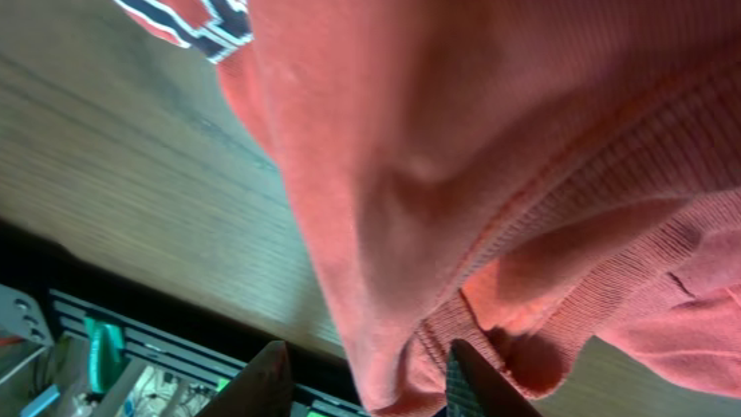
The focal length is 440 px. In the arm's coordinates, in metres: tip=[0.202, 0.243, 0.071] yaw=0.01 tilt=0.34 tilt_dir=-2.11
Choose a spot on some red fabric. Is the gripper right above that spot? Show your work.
Red fabric: at (527, 130)
Going straight down, the gripper lands at: (379, 311)
Error right in the picture ≈ 0.026 m
Error up in the picture ≈ 0.045 m
Picture right, in the arm's axes = (cos(yaw), sin(yaw)) = (cos(0.01), sin(0.01)) = (1.000, 0.010)
Picture up, in the arm's axes = (-sin(yaw), cos(yaw)) = (-0.010, 1.000)
Move = error right × picture right + error up × picture up = 0.026 × (1.000, 0.010) + 0.045 × (-0.010, 1.000) = (0.026, 0.045) m
New position = tip + move = (0.202, 0.243) + (0.026, 0.045) = (0.228, 0.288) m
Length of the move = √(0.026² + 0.045²) = 0.052 m
Lined up (within 0.02 m)? 0.052 ≥ 0.02, so no
